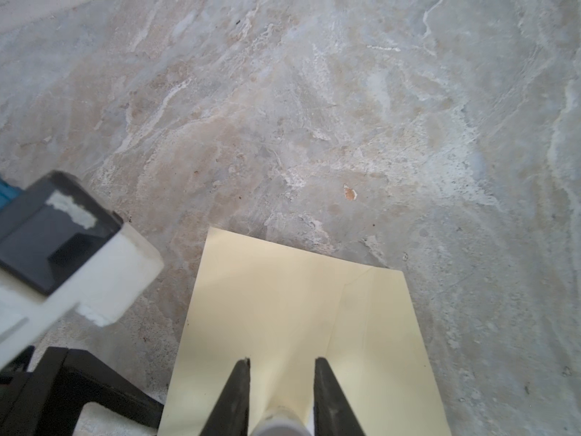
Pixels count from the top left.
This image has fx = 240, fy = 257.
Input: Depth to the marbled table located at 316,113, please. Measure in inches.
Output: Around 8.1 inches
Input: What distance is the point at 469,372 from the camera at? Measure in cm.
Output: Around 14.0 centimetres
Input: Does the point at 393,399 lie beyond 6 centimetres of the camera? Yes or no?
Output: Yes
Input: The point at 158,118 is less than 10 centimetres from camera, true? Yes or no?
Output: No
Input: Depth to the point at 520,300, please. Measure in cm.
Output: Around 15.0 centimetres
